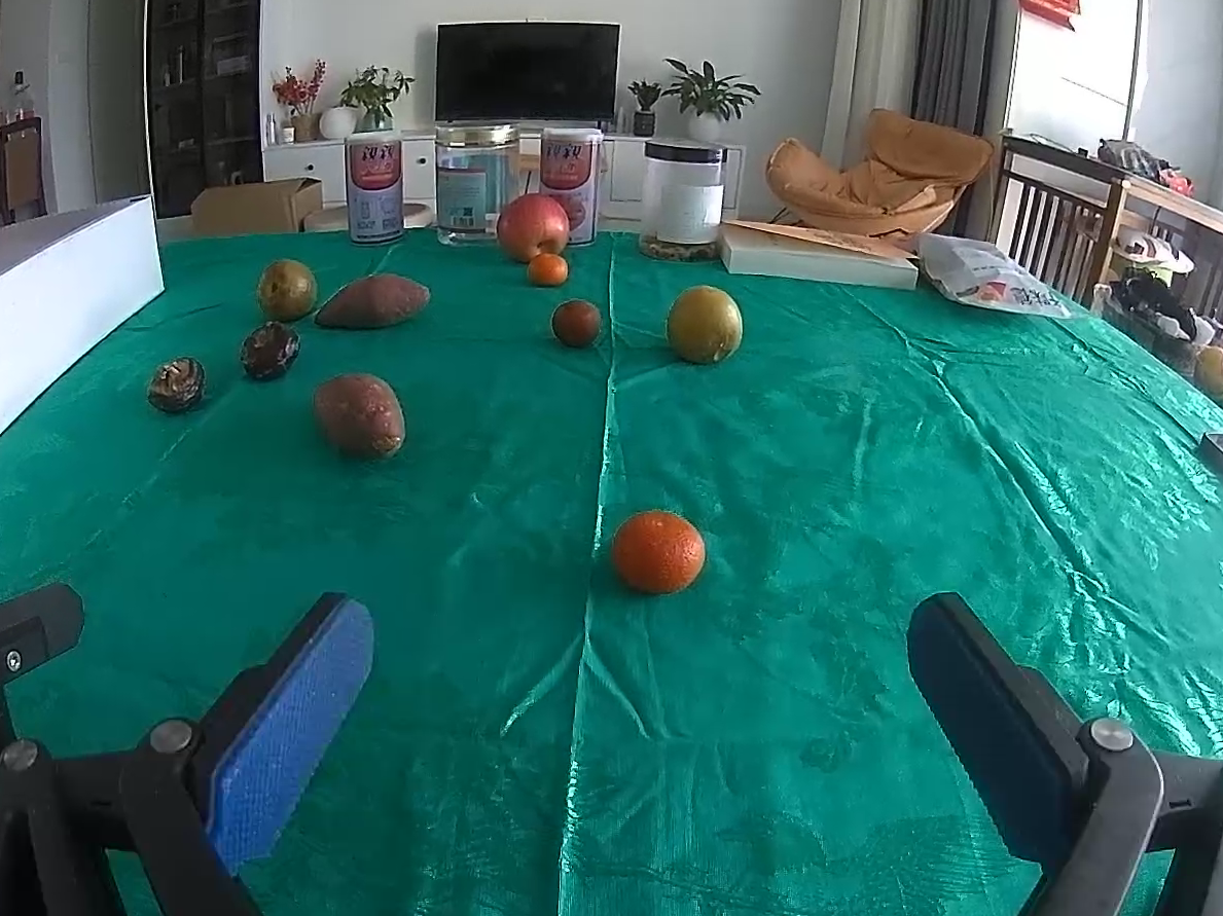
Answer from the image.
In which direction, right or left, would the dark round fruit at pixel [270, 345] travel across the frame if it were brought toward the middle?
Right
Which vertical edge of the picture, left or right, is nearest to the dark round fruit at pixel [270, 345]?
Left
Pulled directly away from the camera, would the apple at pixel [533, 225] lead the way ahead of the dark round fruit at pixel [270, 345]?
Yes
